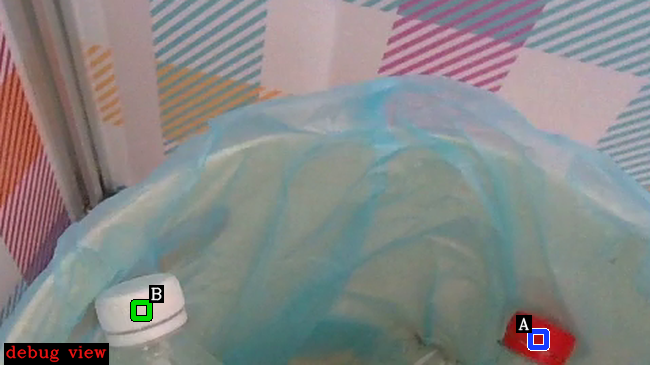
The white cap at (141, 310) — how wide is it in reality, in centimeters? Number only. 2.7
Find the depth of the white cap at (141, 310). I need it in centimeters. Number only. 16.7
